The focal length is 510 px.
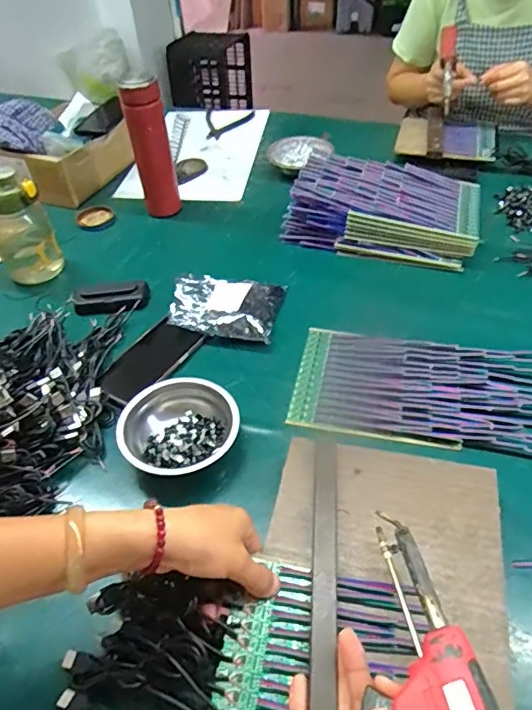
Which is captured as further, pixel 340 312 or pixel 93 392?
pixel 340 312

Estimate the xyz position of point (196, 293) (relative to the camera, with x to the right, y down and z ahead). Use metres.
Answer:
(-0.099, -0.088, 0.720)

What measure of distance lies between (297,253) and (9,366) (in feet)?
1.50

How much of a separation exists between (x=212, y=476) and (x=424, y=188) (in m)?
0.56

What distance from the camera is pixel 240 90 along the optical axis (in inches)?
98.34

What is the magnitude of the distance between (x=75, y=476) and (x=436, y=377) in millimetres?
432

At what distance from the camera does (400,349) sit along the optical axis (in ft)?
2.12

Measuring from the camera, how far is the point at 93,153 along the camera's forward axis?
95.3cm

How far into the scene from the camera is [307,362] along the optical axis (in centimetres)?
65.4

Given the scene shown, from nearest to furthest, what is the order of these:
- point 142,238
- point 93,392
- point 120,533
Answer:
point 120,533
point 93,392
point 142,238

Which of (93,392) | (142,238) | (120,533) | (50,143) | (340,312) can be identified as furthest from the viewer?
(50,143)

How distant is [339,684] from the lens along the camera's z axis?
1.153 feet

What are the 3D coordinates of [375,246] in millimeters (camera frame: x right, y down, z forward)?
(171, -170, 790)

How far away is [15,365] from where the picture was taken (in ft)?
1.98

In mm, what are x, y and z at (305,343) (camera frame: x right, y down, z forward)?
(53, -15, 675)

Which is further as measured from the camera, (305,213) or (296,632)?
(305,213)

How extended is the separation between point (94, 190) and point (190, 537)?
0.84 metres

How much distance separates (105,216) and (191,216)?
0.514 ft

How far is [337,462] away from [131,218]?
2.119 feet

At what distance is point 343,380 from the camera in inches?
24.77

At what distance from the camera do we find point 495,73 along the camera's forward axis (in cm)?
92.3

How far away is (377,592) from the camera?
1.362 ft

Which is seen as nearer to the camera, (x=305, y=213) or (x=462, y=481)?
(x=462, y=481)
